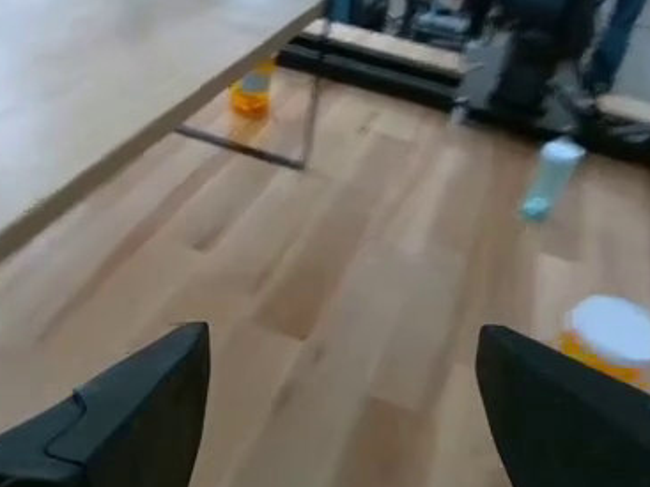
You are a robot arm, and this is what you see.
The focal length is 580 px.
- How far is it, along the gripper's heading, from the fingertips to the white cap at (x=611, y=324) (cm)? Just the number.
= 17
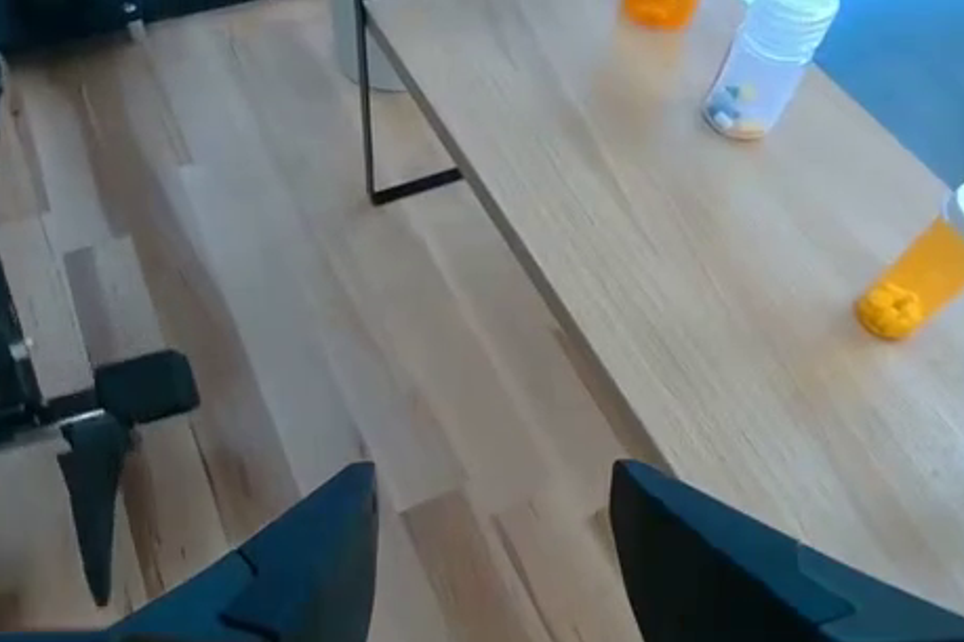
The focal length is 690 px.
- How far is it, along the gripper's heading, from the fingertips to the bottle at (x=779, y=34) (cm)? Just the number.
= 21
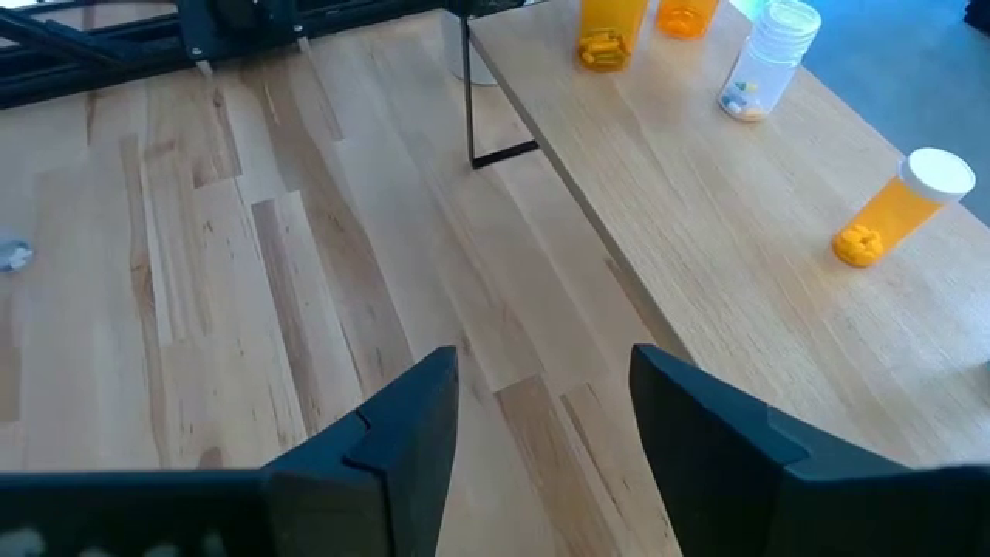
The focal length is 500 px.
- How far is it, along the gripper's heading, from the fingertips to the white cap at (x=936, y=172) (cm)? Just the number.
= 12
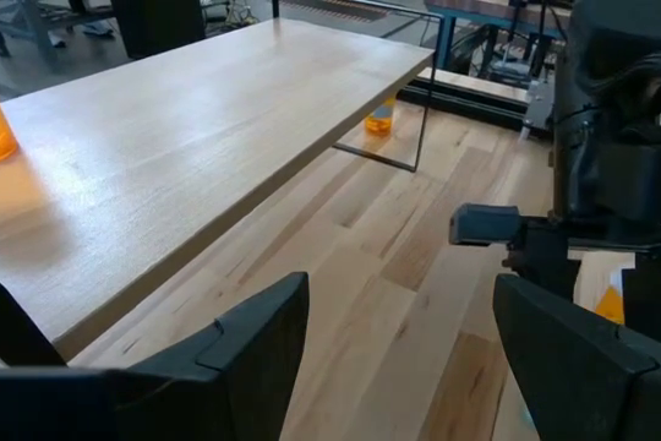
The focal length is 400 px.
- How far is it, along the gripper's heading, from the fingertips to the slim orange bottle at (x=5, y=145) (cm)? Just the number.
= 11
